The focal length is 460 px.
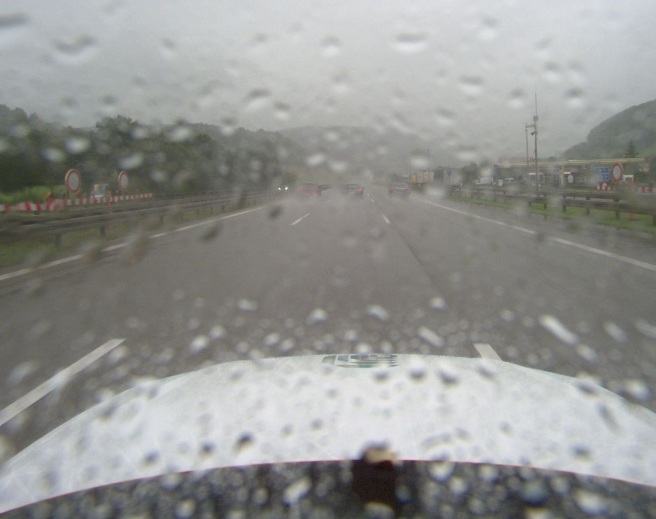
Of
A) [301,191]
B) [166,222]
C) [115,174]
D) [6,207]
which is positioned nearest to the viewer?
[6,207]

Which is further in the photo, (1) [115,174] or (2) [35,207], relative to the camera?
(1) [115,174]

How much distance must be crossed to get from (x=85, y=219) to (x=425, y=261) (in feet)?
36.6

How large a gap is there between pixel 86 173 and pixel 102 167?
1.64m

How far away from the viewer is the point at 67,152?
14.1 m

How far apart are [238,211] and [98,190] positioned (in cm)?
1065

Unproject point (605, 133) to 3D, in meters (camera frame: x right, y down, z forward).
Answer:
(29.83, -13.34, 46.50)

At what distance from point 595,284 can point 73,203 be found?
14293 millimetres

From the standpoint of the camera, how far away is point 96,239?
13.2 m

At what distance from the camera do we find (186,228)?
16.5 meters

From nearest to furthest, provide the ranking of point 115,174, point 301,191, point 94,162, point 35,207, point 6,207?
point 6,207, point 35,207, point 94,162, point 115,174, point 301,191

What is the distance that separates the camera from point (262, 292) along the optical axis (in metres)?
6.73

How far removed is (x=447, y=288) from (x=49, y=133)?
12.9 meters

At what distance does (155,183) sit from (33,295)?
6.45 metres

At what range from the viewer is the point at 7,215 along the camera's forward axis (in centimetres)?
1204

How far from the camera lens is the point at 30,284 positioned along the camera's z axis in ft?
40.5

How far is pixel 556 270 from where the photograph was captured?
25.0 feet

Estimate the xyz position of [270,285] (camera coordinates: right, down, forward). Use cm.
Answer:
(-83, 33, 702)

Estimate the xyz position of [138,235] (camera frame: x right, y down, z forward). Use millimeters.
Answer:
(-5990, -858, 15082)

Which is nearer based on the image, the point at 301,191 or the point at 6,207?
the point at 6,207

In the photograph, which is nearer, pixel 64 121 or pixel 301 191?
pixel 64 121

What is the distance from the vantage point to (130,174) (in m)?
17.7

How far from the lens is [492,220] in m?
17.0
